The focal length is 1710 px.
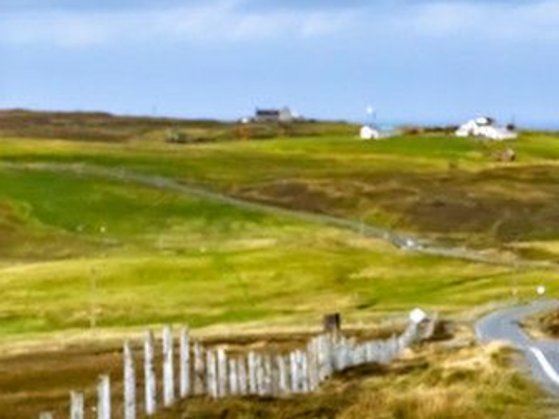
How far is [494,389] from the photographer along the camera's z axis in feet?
101

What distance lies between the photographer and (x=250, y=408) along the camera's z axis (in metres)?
27.6

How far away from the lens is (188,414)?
89.4 ft

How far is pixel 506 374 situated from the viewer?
36.9 meters

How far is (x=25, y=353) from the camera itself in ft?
264

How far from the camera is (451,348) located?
6056 cm

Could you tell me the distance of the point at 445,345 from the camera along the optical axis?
6655 centimetres

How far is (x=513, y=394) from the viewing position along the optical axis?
30507 mm
